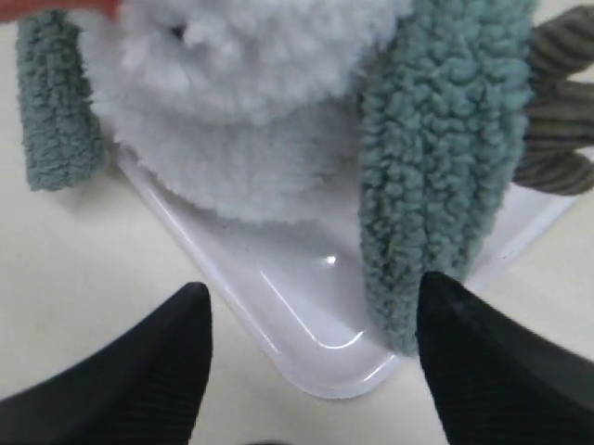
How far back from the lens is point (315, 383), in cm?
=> approx. 20.3 centimeters
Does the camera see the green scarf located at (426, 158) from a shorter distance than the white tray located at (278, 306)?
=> yes
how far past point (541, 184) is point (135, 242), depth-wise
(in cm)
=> approx. 9.6 centimeters
